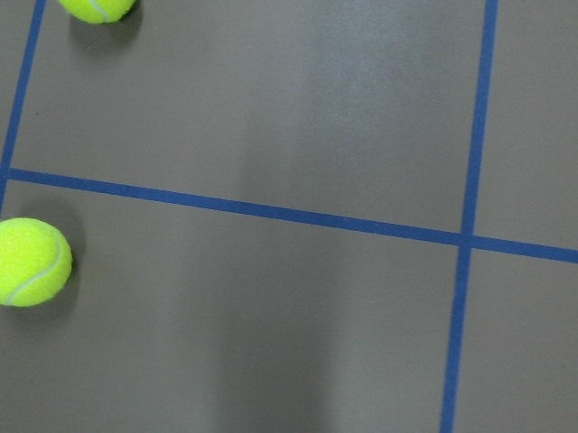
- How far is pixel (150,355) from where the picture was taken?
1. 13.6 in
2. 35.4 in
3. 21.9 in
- 1.
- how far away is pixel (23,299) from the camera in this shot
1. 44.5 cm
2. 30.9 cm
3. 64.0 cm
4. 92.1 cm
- 2.
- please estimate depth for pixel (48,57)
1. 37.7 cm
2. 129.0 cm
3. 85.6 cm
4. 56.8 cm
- 1.
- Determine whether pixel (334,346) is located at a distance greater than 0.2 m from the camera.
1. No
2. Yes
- 2.
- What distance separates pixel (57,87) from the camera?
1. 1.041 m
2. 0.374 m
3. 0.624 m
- 2.
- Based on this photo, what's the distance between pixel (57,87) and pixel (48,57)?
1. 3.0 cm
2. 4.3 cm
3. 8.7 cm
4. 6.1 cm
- 1.
